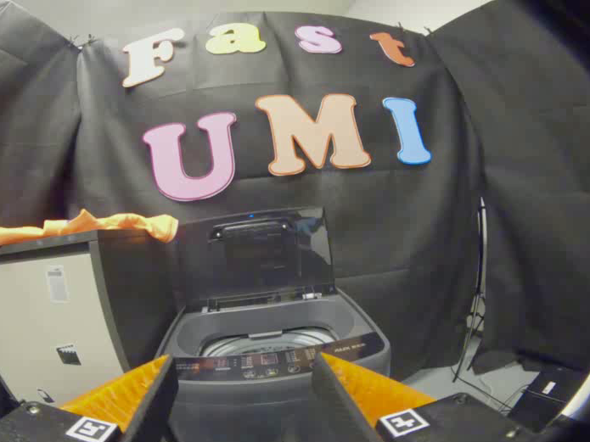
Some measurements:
<question>Of the pale cabinet seen at <45, 327> and the thin stand seen at <478, 288>, is the latter farther from the camera? Reply YES or NO.</question>
<answer>YES.</answer>
<question>Who's closer to the camera, the washing machine seen at <273, 373> or the surface at <238, 206>?</question>
<answer>the washing machine seen at <273, 373></answer>
<question>Let me know the depth of the orange clothes seen at <81, 222>.</question>
<answer>That's 30.3 centimetres.</answer>
<question>What's the distance from my viewpoint to the surface at <290, 239>?</question>
<answer>Maybe 61.4 centimetres.</answer>
